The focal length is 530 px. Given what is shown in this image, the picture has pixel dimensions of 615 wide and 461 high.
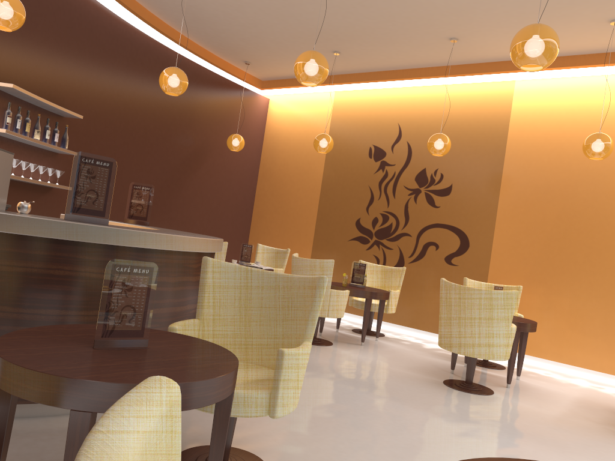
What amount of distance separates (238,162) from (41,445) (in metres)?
7.56

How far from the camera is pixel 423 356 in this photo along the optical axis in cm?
645

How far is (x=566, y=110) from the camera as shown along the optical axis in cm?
714

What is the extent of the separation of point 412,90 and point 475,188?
1.95 m

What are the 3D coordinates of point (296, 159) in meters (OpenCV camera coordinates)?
(-0.19, -1.29, 9.76)

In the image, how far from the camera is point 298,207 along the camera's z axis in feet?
31.6

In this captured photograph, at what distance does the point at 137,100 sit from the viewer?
25.2ft

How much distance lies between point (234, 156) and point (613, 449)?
7.44m

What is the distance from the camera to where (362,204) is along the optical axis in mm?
8857

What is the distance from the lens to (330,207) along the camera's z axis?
9.23 meters

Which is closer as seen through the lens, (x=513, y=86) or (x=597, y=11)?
(x=597, y=11)

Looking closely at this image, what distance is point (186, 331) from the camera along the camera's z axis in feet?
9.13

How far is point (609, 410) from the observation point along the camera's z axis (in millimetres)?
5069

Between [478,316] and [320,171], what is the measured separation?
5.11m

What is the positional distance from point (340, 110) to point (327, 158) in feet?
2.86

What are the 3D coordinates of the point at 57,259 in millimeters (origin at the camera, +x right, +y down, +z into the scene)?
(-1370, 157, 2925)

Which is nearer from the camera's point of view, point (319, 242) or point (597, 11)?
point (597, 11)

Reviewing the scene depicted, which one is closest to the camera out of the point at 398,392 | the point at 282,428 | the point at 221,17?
the point at 282,428

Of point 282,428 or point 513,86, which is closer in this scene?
point 282,428

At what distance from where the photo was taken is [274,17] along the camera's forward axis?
6938 mm

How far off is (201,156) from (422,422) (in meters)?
6.39

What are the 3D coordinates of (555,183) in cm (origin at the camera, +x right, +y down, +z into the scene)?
(332, -63, 713)

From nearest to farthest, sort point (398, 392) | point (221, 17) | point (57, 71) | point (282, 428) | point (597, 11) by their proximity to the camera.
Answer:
point (282, 428) → point (398, 392) → point (597, 11) → point (57, 71) → point (221, 17)
